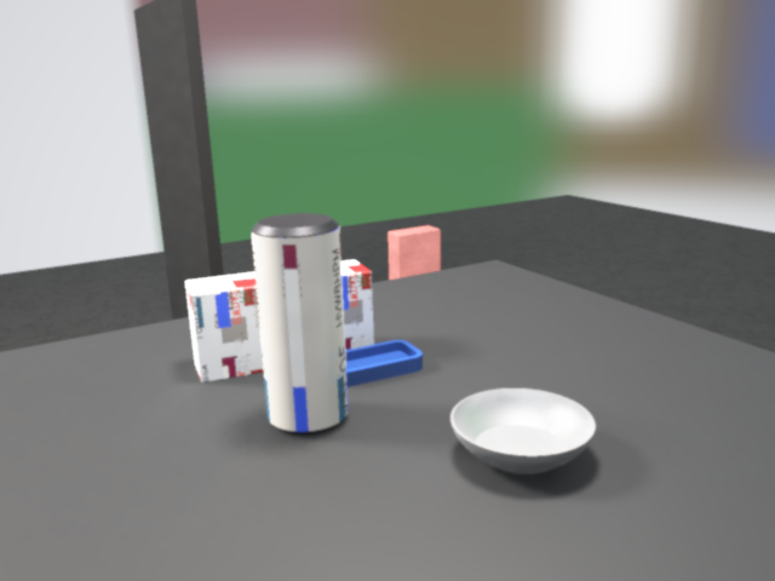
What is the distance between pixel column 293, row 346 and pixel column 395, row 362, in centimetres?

12

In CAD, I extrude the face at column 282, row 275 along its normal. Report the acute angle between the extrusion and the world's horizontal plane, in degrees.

0

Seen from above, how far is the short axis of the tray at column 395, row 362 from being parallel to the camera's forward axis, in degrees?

26

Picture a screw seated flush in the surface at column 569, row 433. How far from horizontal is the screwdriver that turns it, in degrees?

46

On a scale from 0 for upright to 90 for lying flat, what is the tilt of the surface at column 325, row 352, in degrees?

0

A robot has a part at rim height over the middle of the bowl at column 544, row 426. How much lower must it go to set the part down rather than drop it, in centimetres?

2

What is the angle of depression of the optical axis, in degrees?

17

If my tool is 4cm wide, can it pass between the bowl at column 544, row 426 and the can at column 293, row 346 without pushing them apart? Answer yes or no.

yes

